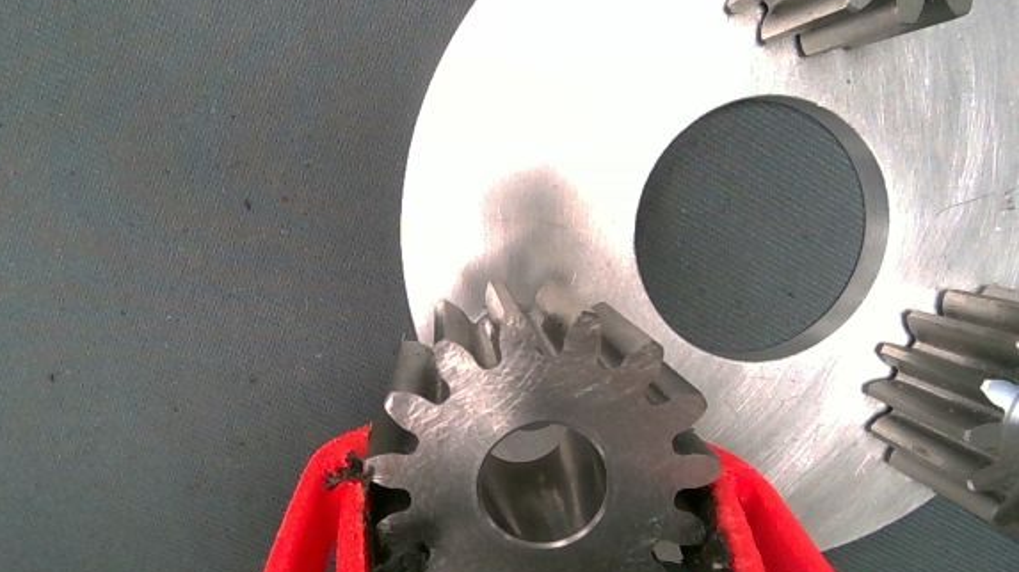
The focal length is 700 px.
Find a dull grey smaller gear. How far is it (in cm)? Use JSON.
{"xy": [950, 425], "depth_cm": 12.1}
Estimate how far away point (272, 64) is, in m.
0.129
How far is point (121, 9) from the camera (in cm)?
12.6
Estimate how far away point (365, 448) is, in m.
0.083
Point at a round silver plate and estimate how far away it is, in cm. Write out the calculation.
Pixel: (598, 45)
Opposite edges: (442, 58), (959, 287)
Apparent size = sqrt((959 - 442)^2 + (287 - 58)^2) = 565 px
Actual size: about 11.2 cm
Distance = focal length * actual size / apparent size = 700 * 11.2 / 565 = 13.9 cm
